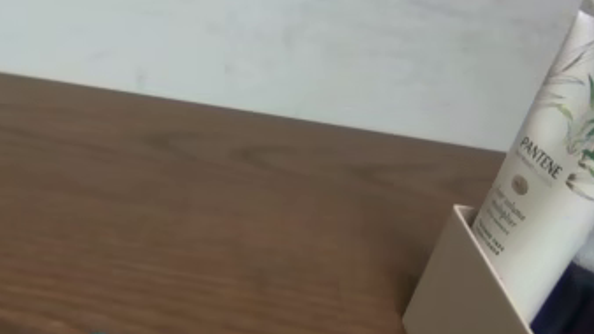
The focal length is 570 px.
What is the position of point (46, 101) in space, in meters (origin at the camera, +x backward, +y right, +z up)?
(-0.531, -0.242, 0.064)

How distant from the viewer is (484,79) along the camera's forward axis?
0.632m

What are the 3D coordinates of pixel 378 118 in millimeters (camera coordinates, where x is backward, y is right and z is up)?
(-641, 86, 52)

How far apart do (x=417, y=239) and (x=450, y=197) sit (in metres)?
0.097

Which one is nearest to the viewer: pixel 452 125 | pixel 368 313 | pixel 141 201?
pixel 368 313

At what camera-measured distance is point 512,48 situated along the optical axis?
0.618 meters

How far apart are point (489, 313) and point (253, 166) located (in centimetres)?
27.9

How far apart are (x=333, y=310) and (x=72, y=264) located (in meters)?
0.169

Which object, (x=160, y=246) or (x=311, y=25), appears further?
(x=311, y=25)

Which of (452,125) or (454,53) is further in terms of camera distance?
(452,125)

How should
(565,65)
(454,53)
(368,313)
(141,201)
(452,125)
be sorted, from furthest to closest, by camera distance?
(452,125), (454,53), (141,201), (368,313), (565,65)

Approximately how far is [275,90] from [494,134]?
0.832 feet

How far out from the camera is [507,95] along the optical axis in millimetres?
645

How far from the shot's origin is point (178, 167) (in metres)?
0.481

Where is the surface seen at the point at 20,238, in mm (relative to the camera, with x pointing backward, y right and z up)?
(-353, -181, -46)

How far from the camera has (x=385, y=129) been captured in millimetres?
648

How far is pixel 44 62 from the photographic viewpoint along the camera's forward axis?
22.15 inches

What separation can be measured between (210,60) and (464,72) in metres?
0.266

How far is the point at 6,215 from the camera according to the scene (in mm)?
371

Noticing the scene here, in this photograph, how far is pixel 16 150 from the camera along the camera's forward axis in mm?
445

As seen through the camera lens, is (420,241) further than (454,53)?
No

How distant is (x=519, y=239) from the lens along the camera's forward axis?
0.946 feet

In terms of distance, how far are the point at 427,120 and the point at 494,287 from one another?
389 mm
